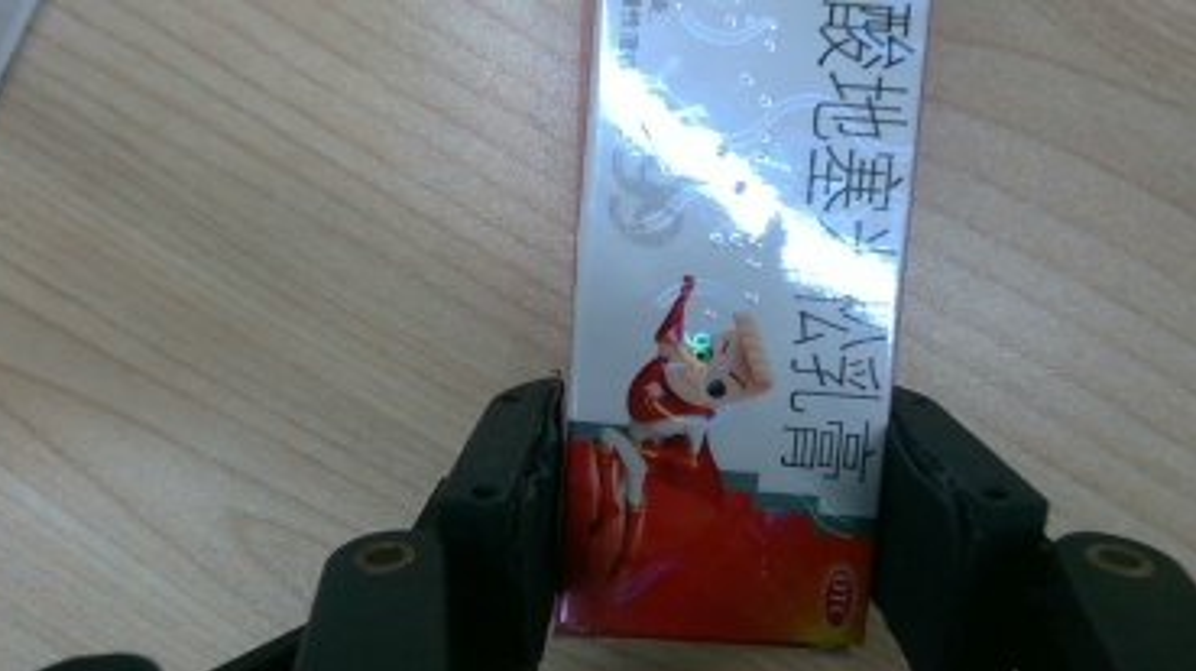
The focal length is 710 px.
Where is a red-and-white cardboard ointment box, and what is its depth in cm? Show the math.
Location: (756, 95)
Endpoints: (574, 306), (891, 326)
Size in pixels = sqrt((891 - 574)^2 + (326 - 306)^2) = 318 px
Actual size: about 3.7 cm
Depth = focal length * actual size / size in pixels = 710 * 3.7 / 318 = 8.3 cm
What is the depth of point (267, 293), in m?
0.111
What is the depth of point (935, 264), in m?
0.108
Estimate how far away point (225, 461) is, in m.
0.113
